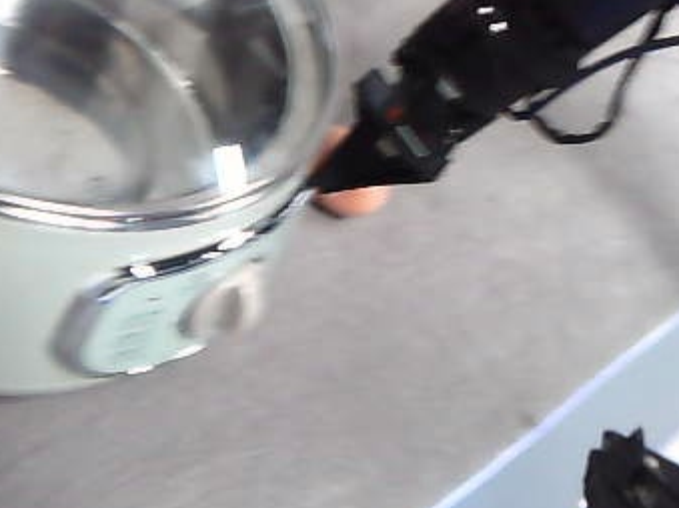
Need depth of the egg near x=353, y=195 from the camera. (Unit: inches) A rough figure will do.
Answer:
20 inches
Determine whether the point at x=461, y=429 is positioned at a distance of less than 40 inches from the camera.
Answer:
yes
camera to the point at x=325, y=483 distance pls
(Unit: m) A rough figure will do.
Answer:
0.42 meters
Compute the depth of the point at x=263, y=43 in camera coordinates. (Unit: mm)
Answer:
402 millimeters
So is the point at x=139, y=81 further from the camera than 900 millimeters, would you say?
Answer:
no
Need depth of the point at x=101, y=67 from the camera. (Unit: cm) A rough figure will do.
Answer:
45 centimeters
